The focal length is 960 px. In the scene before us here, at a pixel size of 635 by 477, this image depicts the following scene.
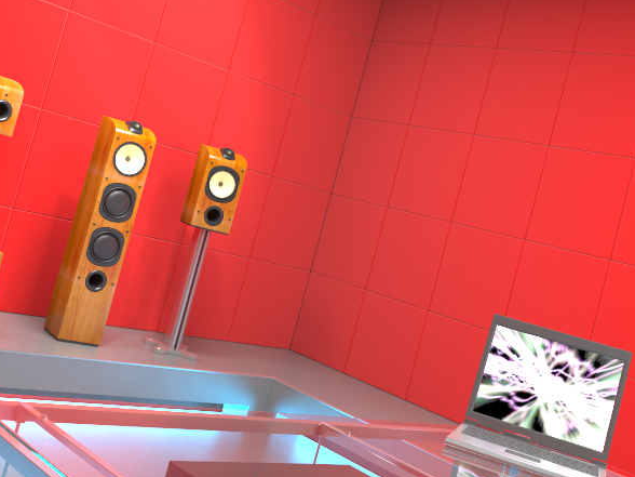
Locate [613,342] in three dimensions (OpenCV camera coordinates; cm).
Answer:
(137, 48, 445)

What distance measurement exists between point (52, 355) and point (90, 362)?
187 millimetres

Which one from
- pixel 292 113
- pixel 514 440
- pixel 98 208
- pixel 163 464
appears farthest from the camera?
pixel 292 113

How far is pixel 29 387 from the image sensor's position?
4.02 m

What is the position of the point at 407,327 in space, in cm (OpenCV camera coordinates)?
(50, 49, 536)

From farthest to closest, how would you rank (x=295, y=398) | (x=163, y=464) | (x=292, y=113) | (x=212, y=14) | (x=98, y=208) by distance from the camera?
(x=292, y=113)
(x=212, y=14)
(x=295, y=398)
(x=98, y=208)
(x=163, y=464)

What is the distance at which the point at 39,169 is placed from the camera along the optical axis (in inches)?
185

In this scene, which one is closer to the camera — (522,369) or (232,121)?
(522,369)

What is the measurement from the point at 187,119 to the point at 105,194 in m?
0.96

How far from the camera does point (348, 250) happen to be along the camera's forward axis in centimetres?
580

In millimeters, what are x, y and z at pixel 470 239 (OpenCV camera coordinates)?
(822, 5, 5150)

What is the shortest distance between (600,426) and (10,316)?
10.6 ft

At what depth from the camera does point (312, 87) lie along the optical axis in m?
5.73

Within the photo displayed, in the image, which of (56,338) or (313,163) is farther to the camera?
(313,163)

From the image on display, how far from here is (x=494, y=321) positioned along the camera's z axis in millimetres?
2378

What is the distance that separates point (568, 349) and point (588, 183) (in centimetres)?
253

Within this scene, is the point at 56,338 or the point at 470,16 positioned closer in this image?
the point at 56,338

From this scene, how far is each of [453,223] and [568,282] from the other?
2.66ft

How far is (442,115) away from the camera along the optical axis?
17.9 feet

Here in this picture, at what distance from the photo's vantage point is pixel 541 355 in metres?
2.33

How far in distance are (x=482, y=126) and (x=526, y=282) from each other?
932 mm

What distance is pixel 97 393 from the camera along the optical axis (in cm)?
425

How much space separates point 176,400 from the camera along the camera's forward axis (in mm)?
4781
